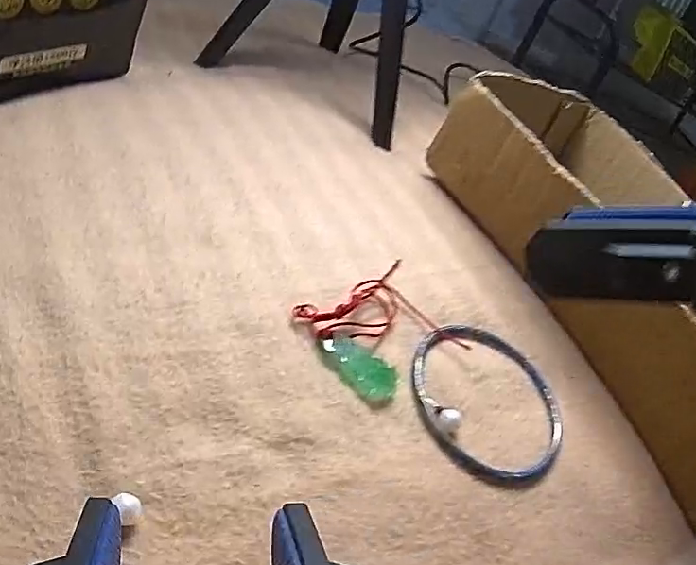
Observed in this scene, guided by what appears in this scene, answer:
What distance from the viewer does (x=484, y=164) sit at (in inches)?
11.64

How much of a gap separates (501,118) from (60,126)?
211 millimetres

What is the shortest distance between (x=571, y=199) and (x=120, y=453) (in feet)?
0.709

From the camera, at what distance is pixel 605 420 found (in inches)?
9.90

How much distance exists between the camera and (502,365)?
24.3cm

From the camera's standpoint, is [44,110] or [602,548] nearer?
[602,548]

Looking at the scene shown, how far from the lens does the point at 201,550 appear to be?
0.455 feet

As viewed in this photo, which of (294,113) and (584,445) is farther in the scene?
(294,113)

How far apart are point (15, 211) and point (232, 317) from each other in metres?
0.094

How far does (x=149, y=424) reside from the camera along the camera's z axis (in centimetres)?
15.8

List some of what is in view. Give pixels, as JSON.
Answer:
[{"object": "small loose white pearl bead", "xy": [129, 507]}]

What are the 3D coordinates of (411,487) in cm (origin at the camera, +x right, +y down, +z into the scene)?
(2.3, 6.5, 18.2)

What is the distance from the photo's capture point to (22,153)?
21.9 cm

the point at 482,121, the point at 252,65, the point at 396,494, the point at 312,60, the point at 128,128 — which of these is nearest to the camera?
the point at 396,494

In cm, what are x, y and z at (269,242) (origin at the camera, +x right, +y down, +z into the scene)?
(-3.2, -1.6, 23.6)

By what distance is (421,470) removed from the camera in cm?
18.8

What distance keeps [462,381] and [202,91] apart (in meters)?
0.208

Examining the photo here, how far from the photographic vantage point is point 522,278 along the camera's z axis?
298mm
